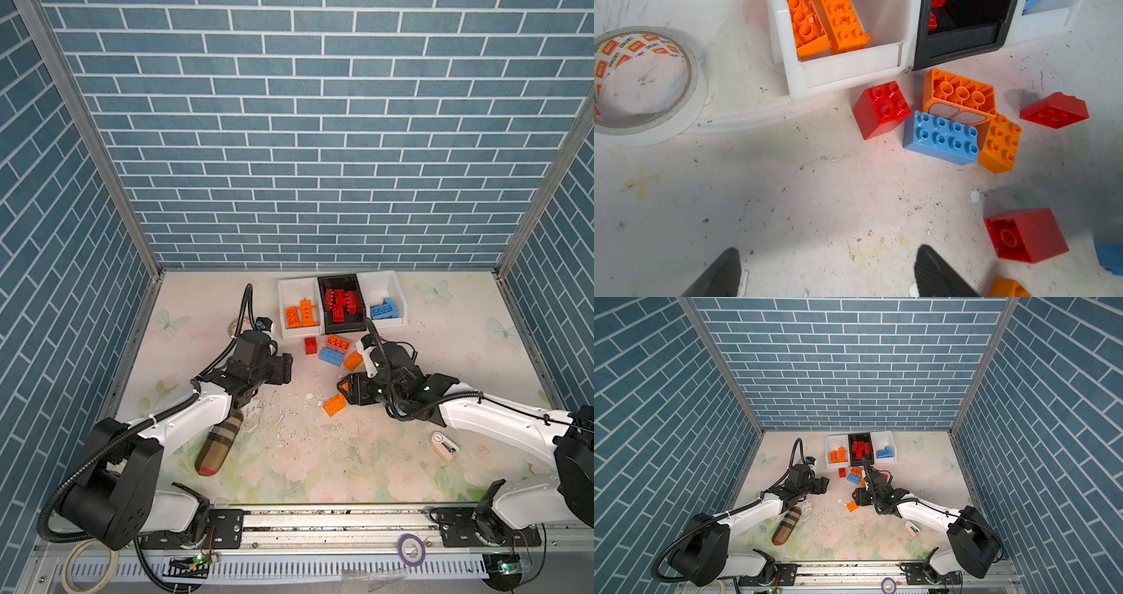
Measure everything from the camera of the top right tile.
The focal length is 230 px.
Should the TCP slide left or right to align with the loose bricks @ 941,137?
I'm going with right.
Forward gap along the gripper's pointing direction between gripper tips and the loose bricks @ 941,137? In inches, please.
4.6 inches from the fingertips.
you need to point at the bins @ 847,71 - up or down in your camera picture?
Go up.
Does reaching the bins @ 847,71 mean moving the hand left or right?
Pretty sure it's right.
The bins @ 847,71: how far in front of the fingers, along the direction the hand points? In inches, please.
Estimated 5.2 inches.
